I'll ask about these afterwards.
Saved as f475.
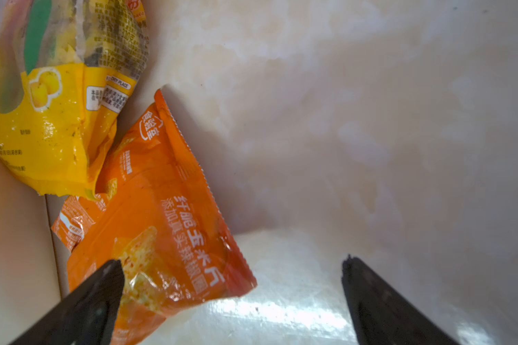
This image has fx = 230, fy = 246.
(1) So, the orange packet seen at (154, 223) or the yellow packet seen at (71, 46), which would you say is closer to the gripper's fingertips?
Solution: the orange packet
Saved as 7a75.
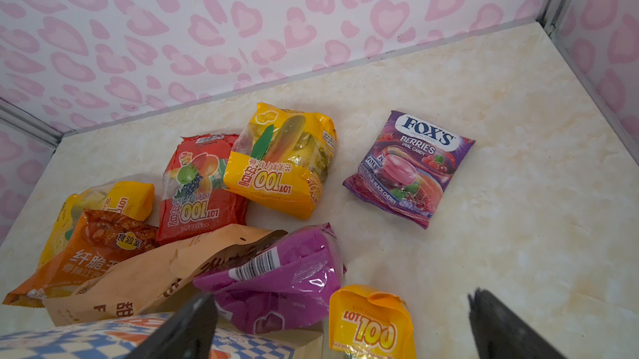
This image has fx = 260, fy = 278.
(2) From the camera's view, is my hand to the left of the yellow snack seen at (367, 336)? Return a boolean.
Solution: true
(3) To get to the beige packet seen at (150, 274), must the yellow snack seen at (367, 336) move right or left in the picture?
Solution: left
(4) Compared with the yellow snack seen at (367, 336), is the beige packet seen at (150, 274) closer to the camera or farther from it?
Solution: farther
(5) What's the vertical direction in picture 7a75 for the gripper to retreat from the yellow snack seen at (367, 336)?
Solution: up
